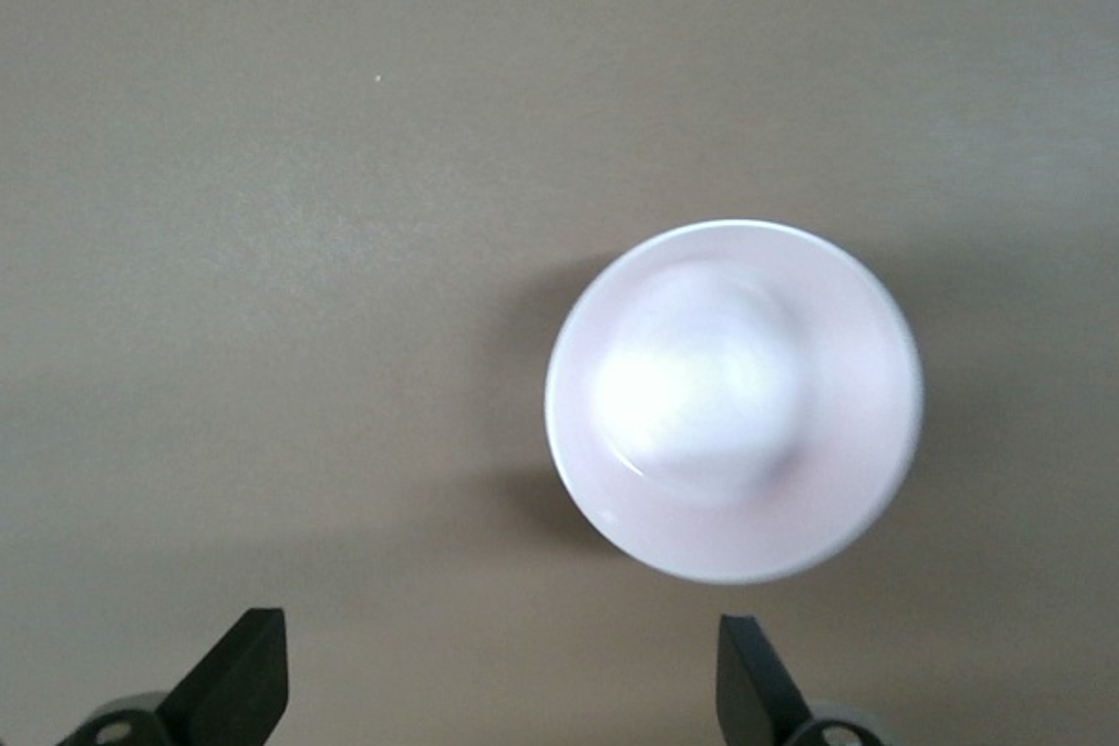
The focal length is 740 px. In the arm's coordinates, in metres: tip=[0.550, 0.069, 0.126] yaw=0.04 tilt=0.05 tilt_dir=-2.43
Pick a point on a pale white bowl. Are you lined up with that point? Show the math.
Pale white bowl: pixel (735, 400)
Going straight down, the gripper lands at: (534, 502)
Offset right in the image: about 0.077 m
Offset up in the image: about 0.039 m
Image right, in the arm's axes = (cos(yaw), sin(yaw)) = (cos(0.04), sin(0.04)) = (0.999, 0.040)
Image up, in the arm's axes = (-sin(yaw), cos(yaw)) = (-0.040, 0.999)
Move = offset right * image right + offset up * image up = 0.077 * (0.999, 0.040) + 0.039 * (-0.040, 0.999) = (0.075, 0.042) m
Target = tip + move = (0.550, 0.069) + (0.075, 0.042) = (0.625, 0.111) m
Distance to move = sqrt(0.075^2 + 0.042^2) = 0.086 m
Lined up (within 0.02 m)? 0.086 >= 0.02, so no
